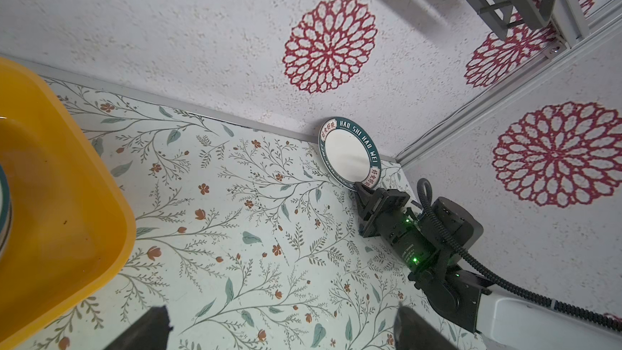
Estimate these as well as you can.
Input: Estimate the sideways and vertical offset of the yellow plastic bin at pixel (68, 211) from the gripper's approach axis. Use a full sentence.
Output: The in-plane displacement from the gripper axis to the yellow plastic bin at pixel (68, 211) amounts to 0.228 m left and 0.055 m down.
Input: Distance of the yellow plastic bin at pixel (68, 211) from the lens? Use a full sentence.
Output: By my estimate, the yellow plastic bin at pixel (68, 211) is 0.261 m from the camera.
